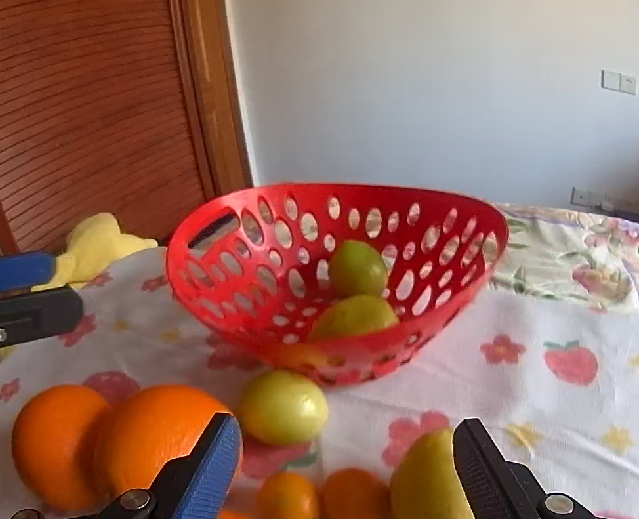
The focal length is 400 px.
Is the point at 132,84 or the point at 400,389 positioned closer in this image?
the point at 400,389

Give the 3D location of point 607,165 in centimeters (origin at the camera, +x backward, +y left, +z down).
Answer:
(-150.8, -132.3, -49.5)

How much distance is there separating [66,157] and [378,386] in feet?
2.94

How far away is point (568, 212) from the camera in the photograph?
1051 mm

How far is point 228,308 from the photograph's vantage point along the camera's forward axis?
31.0 cm

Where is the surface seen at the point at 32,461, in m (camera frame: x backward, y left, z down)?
(-0.166, 0.168, 0.106)

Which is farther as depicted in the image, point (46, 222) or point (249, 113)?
point (249, 113)

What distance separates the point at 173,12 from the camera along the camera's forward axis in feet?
3.25

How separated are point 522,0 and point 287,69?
1228mm

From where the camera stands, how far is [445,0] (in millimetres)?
1495

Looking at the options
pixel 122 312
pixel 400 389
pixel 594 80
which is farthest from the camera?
pixel 594 80

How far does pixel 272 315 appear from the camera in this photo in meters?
0.35

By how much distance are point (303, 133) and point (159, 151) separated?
1.21 meters

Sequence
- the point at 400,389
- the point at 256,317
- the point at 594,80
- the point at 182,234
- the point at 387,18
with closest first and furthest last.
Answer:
the point at 400,389 < the point at 182,234 < the point at 256,317 < the point at 594,80 < the point at 387,18

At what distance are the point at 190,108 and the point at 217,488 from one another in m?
1.24

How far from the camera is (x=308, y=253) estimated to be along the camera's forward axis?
0.39m

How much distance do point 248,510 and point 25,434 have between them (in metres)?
0.14

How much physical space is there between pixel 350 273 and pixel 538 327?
17.2 cm

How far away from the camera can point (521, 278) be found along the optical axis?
0.84m

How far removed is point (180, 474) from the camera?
0.08 meters

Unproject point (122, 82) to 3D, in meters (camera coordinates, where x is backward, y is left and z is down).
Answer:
(-0.908, 0.520, -0.482)

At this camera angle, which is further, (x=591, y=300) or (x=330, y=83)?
(x=330, y=83)

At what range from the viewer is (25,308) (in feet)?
0.40
